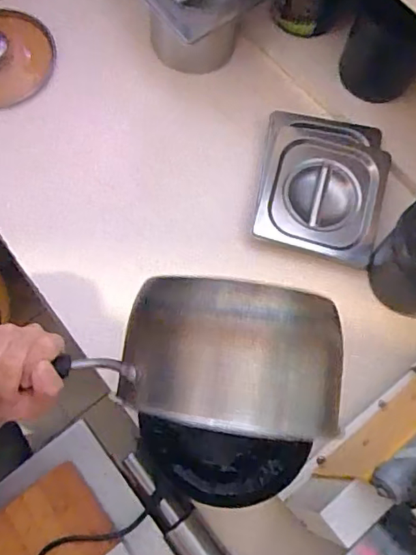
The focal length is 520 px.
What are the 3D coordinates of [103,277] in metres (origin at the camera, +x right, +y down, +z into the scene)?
(-0.144, -0.001, 0.694)

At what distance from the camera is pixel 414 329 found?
704 millimetres

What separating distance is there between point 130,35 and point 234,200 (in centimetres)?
35.0

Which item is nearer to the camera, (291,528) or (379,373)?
(291,528)

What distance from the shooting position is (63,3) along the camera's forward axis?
854 mm

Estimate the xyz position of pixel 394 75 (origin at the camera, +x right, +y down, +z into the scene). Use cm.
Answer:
(25.7, -28.3, 75.2)

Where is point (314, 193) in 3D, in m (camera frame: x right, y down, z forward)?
(0.142, -0.116, 0.726)

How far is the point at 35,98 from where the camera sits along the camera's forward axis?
804 millimetres

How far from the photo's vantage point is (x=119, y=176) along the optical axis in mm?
770

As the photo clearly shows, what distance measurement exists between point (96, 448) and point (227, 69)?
58.9 cm

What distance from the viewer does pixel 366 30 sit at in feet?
2.431

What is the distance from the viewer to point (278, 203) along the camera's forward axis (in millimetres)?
727

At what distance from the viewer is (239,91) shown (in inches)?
31.16

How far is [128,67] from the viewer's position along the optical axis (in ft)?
2.729

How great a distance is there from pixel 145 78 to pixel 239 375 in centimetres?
62.5

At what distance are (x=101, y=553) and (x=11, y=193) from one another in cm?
49.3

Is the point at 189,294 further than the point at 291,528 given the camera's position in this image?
No

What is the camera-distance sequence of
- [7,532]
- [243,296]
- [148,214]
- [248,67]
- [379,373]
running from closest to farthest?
[243,296] < [7,532] < [379,373] < [148,214] < [248,67]

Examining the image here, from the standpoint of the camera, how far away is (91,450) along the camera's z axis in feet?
2.015

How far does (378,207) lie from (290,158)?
0.146 metres

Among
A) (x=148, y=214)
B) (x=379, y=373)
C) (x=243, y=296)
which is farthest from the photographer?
(x=148, y=214)

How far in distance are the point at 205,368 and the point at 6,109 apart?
2.068ft
